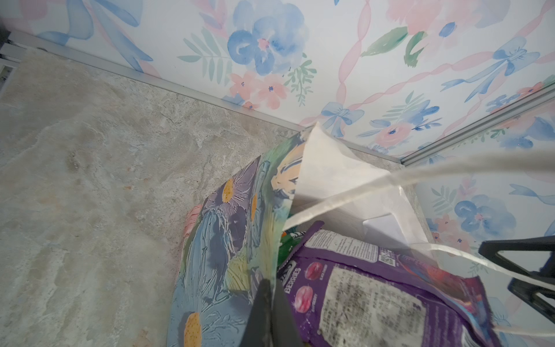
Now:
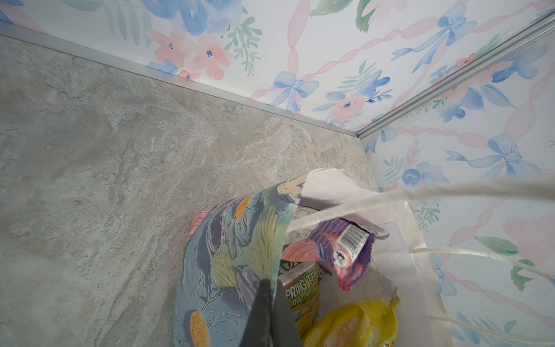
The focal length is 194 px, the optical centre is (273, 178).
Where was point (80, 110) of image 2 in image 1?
[179, 132]
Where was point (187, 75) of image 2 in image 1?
[250, 105]
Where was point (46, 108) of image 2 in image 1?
[160, 130]
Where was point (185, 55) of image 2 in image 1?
[251, 90]
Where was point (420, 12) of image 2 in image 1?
[472, 48]
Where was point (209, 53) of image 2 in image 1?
[271, 88]
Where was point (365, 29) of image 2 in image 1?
[413, 65]
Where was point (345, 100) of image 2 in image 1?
[390, 127]
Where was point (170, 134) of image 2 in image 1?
[237, 153]
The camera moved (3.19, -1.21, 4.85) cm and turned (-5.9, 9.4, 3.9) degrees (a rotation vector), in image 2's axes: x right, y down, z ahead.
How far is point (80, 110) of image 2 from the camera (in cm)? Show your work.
Match in image 1: (179, 132)
Lens distortion: small
Corrected for the turn = (179, 132) rotated by (5.9, -9.4, -3.9) degrees = (128, 113)
Disparity in x = 128 - 80 = 48 px
Pixels from centre = 128 - 273 = -145 px
Depth = (focal length · move right - pixels from centre · move ahead) / disparity = (194 · 3.19 - (-145) · 4.85) / 48 = (618.86 - (-703.25)) / 48 = 1322.11 / 48 = 27.5 cm
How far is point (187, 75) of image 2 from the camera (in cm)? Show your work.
Match in image 1: (250, 105)
Lens distortion: small, but non-square pixels can throw off triangulation
Estimated depth ≈ 41.3 cm
